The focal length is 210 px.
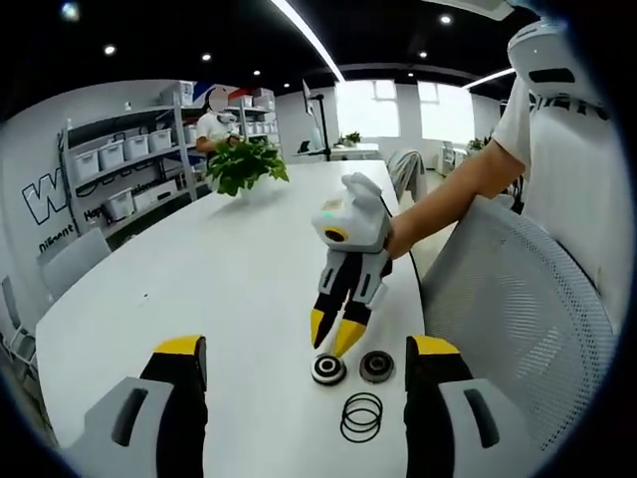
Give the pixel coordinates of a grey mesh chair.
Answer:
(518, 298)

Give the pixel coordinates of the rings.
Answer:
(361, 416)

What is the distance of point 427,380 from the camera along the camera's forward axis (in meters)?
0.064

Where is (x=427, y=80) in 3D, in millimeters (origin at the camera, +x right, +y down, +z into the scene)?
(2907, -4267, 3702)

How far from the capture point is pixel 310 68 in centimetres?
382.4

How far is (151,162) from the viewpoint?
201.0 cm

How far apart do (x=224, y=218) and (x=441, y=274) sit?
30.98 inches

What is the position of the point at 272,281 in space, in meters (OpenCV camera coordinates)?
(-0.090, 0.078, 0.418)

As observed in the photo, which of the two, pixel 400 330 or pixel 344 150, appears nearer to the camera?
pixel 400 330

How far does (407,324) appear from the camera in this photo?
0.283 meters

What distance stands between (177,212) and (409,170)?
138.9 cm

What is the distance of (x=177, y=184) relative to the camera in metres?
2.269

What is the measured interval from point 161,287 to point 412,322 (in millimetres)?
561

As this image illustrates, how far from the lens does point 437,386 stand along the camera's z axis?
5.8 centimetres

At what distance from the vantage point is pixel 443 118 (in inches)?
160.83

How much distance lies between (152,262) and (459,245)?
0.823m

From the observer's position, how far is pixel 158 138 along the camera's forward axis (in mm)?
1614

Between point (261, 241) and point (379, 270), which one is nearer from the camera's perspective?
point (379, 270)

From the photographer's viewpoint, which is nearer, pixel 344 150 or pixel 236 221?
pixel 236 221
